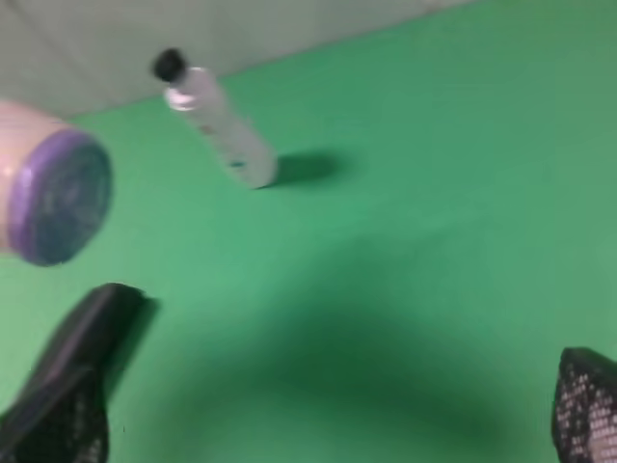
[request] Estimate the distance from the camera to the spot at pixel 250,205. (Unit: mm)
[reply] Approx. 543 mm.
[request] Give a pixel on the black cap, and its distance along the optical axis in mm.
[reply] 169,64, 413 mm
